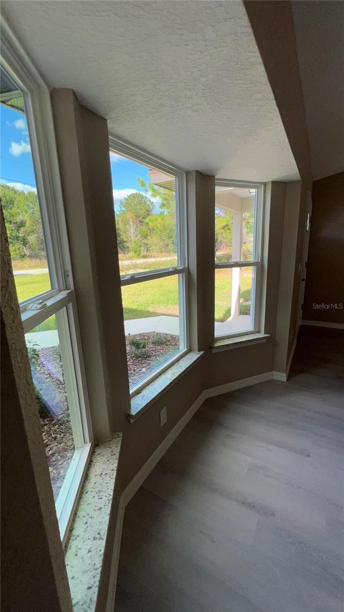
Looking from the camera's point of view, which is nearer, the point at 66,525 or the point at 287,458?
the point at 66,525

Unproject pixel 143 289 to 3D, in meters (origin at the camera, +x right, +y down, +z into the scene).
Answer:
(-0.19, -0.11, 1.59)

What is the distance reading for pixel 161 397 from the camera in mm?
1713

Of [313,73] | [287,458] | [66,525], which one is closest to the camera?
[66,525]

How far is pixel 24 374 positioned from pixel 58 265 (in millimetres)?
669

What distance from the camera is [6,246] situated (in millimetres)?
436

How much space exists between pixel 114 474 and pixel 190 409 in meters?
1.17

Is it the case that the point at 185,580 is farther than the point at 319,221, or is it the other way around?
the point at 319,221

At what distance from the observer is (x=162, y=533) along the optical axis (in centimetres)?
131

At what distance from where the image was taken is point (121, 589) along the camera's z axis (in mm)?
1091

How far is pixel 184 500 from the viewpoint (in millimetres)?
1474

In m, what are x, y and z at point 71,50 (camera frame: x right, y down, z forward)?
(-0.29, -0.74, 0.71)

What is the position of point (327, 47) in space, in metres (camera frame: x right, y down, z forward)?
(0.82, -1.37, 1.28)

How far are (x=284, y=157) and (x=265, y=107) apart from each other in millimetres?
731

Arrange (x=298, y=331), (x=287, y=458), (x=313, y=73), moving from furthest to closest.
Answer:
(x=298, y=331)
(x=287, y=458)
(x=313, y=73)

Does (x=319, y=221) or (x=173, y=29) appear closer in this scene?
(x=173, y=29)

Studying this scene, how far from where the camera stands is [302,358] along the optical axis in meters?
3.28

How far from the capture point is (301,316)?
461 cm

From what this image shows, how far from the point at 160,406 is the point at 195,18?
1.82 meters

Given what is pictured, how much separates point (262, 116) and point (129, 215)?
80 centimetres

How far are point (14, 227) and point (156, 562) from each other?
1.61m

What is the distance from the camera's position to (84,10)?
0.58m

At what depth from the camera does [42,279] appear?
36.7 inches
